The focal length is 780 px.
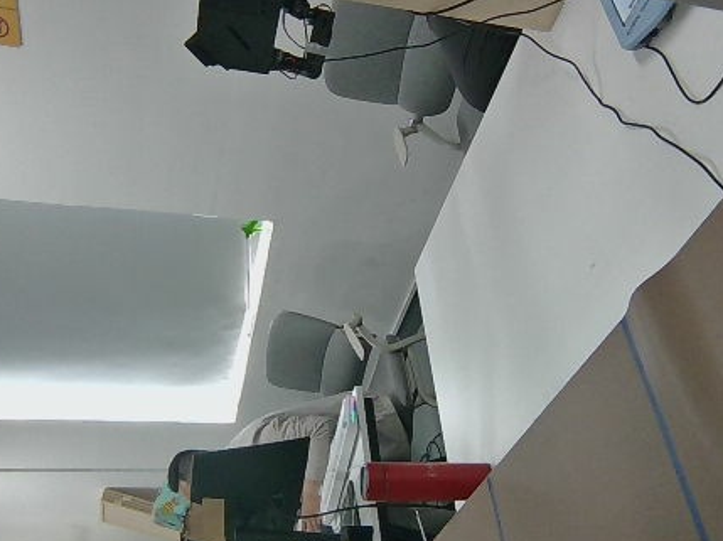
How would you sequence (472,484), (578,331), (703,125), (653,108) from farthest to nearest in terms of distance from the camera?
(472,484) > (578,331) > (653,108) > (703,125)

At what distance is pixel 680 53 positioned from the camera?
910 mm

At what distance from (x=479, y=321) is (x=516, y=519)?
485 mm

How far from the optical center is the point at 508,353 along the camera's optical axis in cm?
130.9

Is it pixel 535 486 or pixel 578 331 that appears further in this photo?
pixel 578 331

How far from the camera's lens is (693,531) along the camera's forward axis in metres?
0.678

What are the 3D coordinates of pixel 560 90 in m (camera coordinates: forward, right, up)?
(1.193, 0.306, 0.277)

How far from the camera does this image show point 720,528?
64.6 cm

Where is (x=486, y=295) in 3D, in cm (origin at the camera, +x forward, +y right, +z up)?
(141.2, 22.7, -4.6)

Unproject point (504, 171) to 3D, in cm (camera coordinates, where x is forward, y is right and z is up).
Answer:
(137.4, 25.4, 17.6)

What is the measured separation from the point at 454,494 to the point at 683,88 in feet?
2.448

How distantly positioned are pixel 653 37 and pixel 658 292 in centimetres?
38.7

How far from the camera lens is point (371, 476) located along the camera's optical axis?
1.285 metres

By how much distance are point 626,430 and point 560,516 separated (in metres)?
0.175

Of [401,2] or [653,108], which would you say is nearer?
[653,108]

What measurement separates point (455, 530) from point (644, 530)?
505mm

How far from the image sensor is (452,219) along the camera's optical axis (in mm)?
1612

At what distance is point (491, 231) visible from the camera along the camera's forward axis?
141.5 cm

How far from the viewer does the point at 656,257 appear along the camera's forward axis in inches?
36.48

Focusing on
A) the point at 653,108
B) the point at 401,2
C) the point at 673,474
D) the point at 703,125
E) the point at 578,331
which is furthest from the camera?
the point at 401,2

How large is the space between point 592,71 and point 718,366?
1.898ft

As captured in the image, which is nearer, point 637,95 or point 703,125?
point 703,125

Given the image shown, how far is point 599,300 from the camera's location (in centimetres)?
104.5
